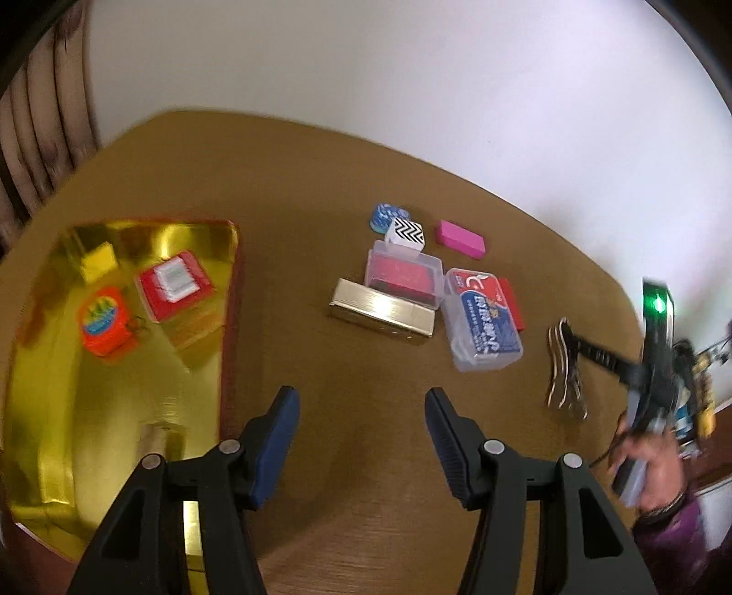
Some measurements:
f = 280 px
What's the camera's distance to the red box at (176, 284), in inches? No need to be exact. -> 6 inches
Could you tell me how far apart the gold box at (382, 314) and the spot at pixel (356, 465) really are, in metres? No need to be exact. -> 0.13 metres
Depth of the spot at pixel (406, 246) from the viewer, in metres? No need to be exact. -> 0.29 metres
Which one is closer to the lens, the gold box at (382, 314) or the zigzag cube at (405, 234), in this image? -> the gold box
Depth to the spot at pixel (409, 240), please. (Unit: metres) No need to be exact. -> 0.28 metres
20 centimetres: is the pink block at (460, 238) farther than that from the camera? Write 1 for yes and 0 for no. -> 1
